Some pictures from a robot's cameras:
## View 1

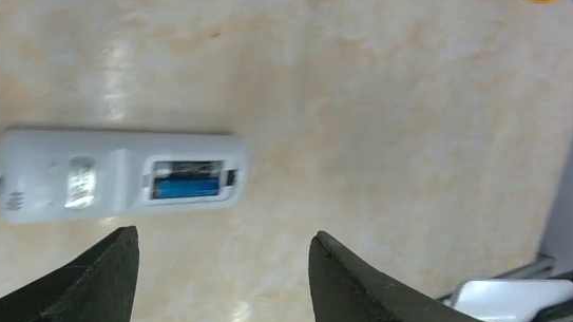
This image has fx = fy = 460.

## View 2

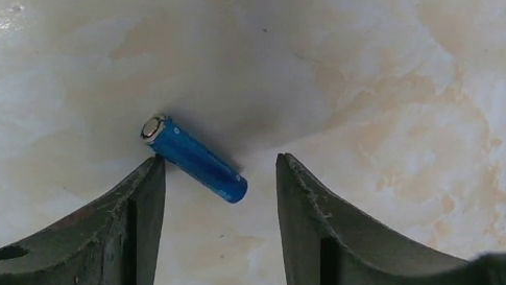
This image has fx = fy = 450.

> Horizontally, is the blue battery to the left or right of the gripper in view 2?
left
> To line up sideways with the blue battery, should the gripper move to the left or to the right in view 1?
left
